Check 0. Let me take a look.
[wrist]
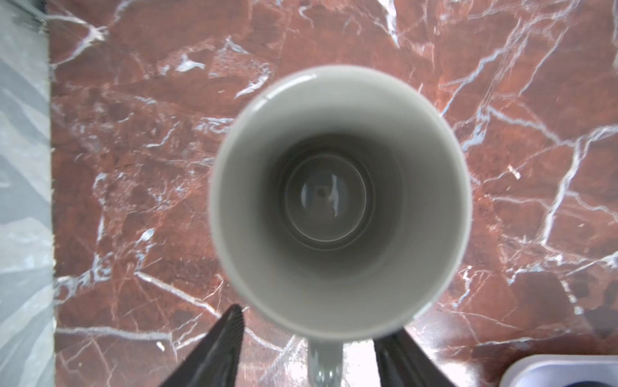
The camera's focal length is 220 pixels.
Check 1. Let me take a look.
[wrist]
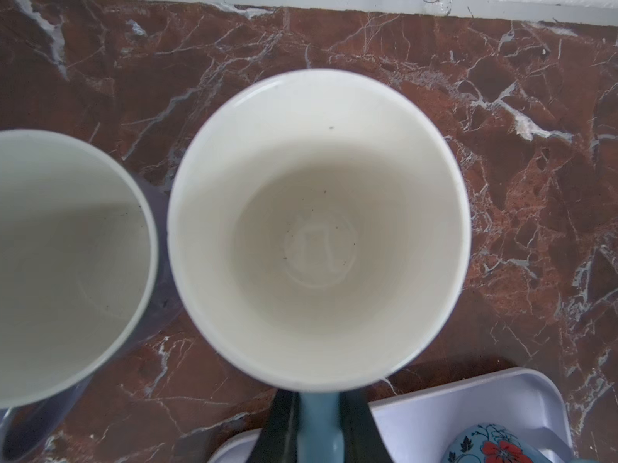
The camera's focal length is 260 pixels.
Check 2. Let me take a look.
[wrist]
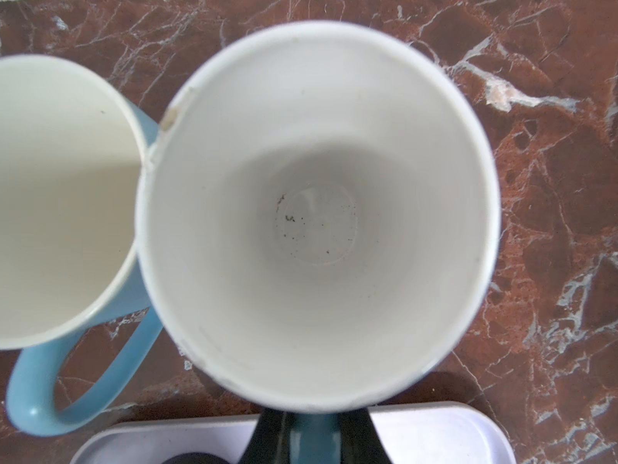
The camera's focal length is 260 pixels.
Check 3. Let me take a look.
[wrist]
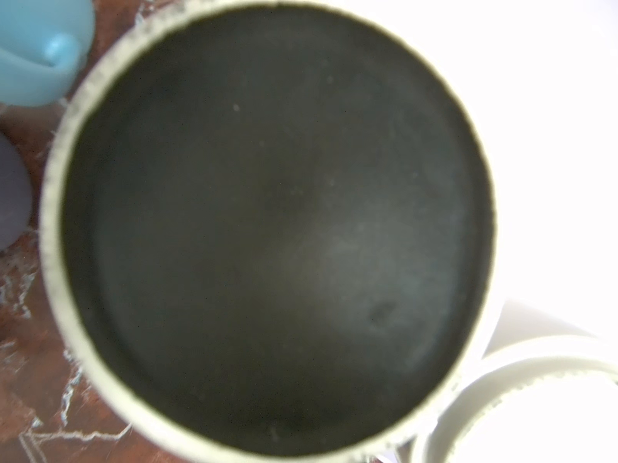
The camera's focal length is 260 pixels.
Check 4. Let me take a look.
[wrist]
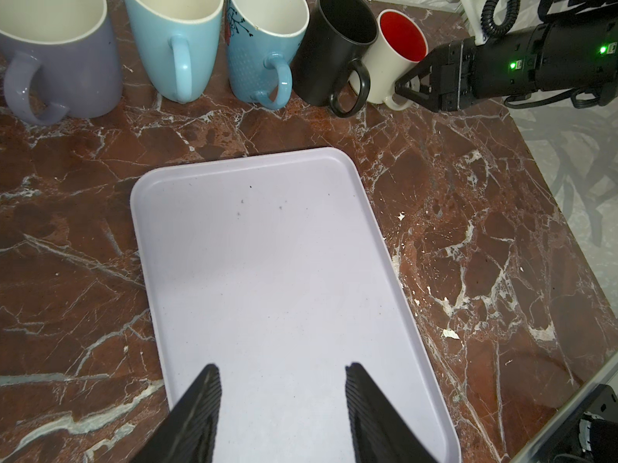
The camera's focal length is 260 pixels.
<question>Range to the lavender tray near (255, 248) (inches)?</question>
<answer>11.0 inches.</answer>
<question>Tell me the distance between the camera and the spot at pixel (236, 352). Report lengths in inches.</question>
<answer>9.6 inches.</answer>
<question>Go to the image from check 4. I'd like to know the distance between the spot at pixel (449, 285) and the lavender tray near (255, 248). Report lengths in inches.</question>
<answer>11.1 inches.</answer>
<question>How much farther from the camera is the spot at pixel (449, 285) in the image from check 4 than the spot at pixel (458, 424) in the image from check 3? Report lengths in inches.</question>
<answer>12.1 inches.</answer>
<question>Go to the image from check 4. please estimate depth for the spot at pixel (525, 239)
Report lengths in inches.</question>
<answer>19.4 inches.</answer>
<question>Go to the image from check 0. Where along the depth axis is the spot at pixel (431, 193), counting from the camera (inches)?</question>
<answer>3.0 inches.</answer>
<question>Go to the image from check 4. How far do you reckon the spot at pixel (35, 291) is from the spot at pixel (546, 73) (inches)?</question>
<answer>19.1 inches.</answer>
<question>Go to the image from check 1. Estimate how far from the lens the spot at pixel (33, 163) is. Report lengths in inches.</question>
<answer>4.2 inches.</answer>
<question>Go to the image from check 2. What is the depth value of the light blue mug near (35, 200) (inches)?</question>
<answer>4.1 inches.</answer>
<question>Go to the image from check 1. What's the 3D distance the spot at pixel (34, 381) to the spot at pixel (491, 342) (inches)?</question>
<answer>10.5 inches.</answer>
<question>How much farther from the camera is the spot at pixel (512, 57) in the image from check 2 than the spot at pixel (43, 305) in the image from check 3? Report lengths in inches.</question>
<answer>1.4 inches.</answer>
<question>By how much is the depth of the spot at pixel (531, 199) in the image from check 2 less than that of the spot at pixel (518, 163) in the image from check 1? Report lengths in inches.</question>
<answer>2.0 inches.</answer>
